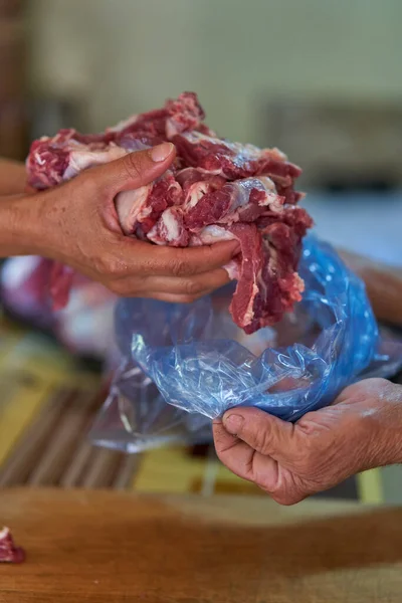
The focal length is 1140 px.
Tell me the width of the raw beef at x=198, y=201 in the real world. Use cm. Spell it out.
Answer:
Twenty-two centimetres.
